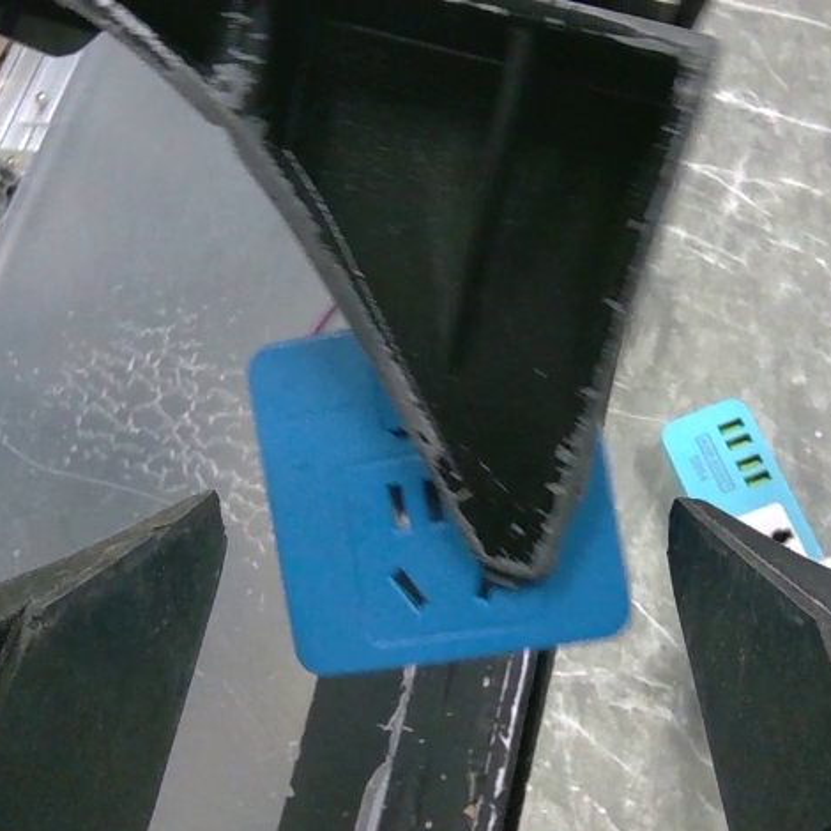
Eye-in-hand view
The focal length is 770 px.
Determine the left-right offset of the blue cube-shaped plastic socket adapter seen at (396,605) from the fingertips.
Left 0.3 in.
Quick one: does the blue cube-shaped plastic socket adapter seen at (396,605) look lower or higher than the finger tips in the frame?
Lower.
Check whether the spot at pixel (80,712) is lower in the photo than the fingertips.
Yes.
